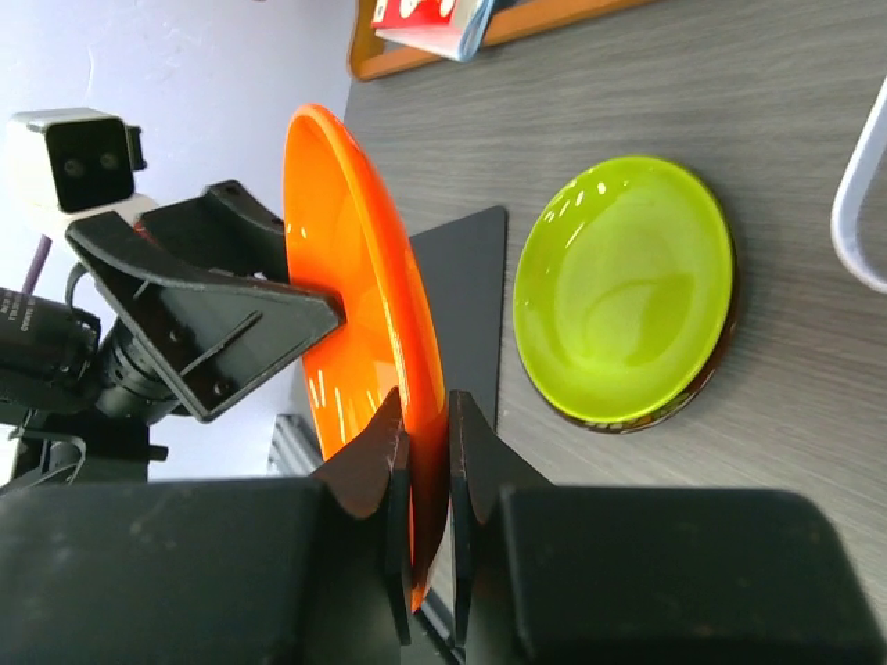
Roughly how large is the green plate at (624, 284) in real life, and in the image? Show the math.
Actual size ≈ 14.7 cm
Edges: (579, 418), (665, 160)
Size in pixels = sqrt((665 - 579)^2 + (418 - 160)^2) = 272 px
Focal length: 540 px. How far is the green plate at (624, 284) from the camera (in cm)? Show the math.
Depth = focal length * actual size / size in pixels = 540 * 14.7 / 272 = 29.2 cm
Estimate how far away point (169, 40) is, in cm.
63.7
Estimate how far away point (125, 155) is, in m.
0.269
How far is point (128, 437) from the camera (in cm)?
32.6
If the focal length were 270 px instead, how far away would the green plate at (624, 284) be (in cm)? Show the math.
Depth = focal length * actual size / size in pixels = 270 * 14.7 / 272 = 14.6 cm
